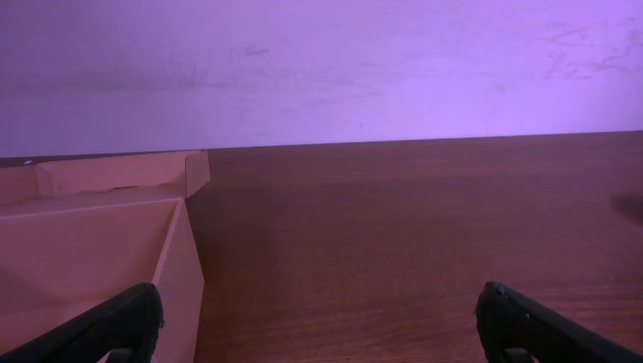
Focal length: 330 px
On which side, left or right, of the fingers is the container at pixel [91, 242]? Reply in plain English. Left, I think.
